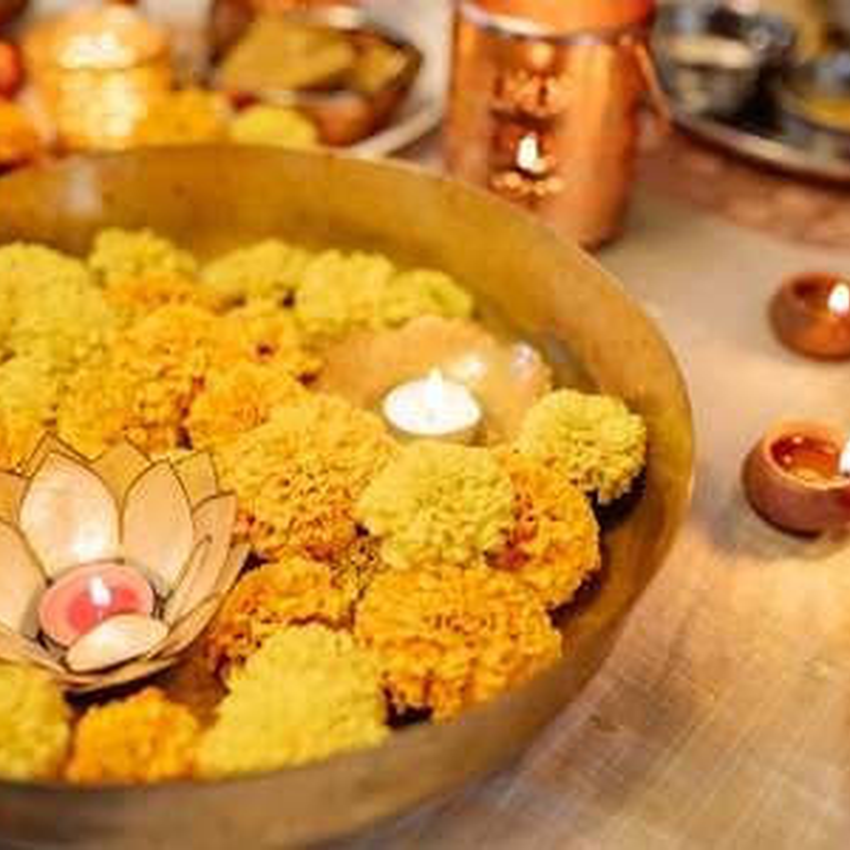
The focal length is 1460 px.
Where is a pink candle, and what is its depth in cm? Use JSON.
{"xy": [94, 602], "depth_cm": 51.1}
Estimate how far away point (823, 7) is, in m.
0.950
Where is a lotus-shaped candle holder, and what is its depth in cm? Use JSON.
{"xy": [77, 536], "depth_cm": 53.8}
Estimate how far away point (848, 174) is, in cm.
79.1
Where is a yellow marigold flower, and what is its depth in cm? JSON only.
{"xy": [454, 636], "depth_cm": 48.6}
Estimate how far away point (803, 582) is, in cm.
57.9
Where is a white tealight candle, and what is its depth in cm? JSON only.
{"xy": [432, 412], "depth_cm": 59.1}
